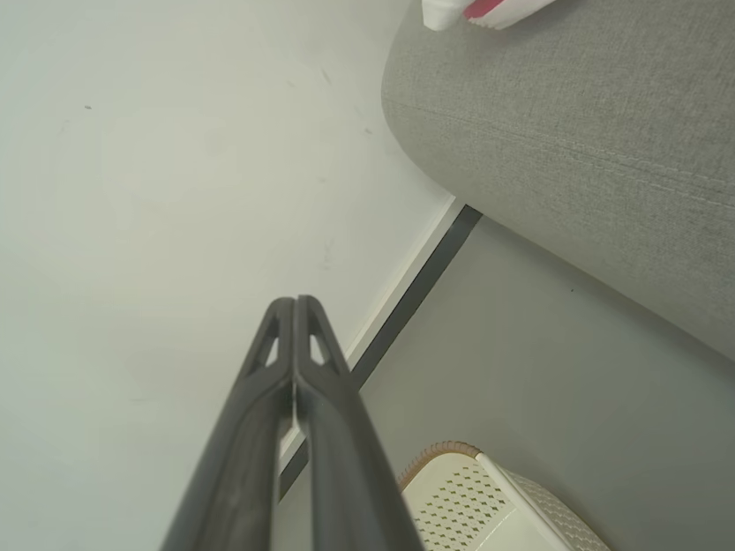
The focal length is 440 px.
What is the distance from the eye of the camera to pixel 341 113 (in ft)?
2.029

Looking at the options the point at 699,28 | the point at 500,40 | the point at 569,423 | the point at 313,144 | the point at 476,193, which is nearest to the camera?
the point at 699,28

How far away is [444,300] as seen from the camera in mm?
762

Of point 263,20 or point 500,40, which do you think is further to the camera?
point 263,20

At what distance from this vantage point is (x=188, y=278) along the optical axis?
636 mm

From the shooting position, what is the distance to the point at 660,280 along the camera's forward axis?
251mm

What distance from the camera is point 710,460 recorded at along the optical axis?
41.3 cm

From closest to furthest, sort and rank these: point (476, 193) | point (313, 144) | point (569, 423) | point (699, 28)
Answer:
point (699, 28) < point (476, 193) < point (569, 423) < point (313, 144)

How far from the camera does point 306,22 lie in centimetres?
55.6

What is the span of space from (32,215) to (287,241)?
1.164 ft

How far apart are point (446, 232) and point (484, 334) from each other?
0.609ft

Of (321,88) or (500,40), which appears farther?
(321,88)

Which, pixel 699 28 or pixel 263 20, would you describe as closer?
pixel 699 28

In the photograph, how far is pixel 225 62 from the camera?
1.778 feet

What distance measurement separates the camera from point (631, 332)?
0.512 meters

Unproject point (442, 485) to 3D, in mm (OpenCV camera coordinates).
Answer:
(86, 240, 493)

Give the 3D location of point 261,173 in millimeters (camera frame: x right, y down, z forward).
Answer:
(-151, -148, 613)

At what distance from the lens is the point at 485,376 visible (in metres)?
0.635

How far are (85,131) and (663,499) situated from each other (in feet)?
2.500

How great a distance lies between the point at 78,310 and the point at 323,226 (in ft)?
1.297

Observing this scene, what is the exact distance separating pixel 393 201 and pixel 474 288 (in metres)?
0.192

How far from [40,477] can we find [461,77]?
90.8 cm

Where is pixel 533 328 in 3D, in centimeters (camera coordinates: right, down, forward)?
(22.3, 7.2, 61.0)
